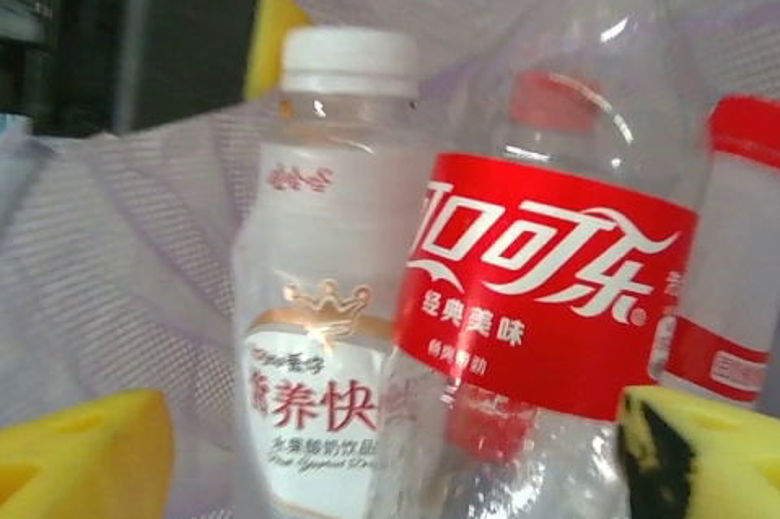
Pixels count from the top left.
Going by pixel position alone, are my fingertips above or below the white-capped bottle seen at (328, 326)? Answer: below
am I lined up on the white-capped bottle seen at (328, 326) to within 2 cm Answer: no
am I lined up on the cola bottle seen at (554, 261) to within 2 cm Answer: no
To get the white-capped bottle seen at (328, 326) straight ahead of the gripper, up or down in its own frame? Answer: down
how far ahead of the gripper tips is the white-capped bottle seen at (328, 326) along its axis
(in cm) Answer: 6.6 cm
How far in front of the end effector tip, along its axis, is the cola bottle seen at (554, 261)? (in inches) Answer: 1.6 in
